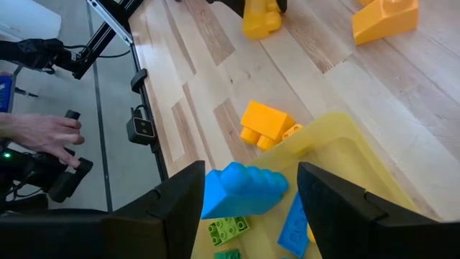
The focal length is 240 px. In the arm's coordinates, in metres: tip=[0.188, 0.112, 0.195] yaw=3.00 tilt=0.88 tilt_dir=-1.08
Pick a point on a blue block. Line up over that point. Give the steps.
Blue block: pixel (240, 188)
Going straight down, the gripper lands at: (343, 192)
Gap right in the picture ≈ -0.068 m
Gap up in the picture ≈ -0.001 m
Picture right, in the arm's axes = (cos(yaw), sin(yaw)) = (cos(3.00), sin(3.00)) = (-0.990, 0.141)
Picture up, in the arm's axes = (-sin(yaw), cos(yaw)) = (-0.141, -0.990)
Move = gap right × picture right + gap up × picture up = -0.068 × (-0.990, 0.141) + (-0.001) × (-0.141, -0.990) = (0.067, -0.009) m
New position = tip + move = (0.188, 0.112) + (0.067, -0.009) = (0.255, 0.103) m
Length of the move = √(0.067² + (-0.009)²) = 0.068 m
Lined up to begin with (within 0.02 m)? 0.068 ≥ 0.02, so no
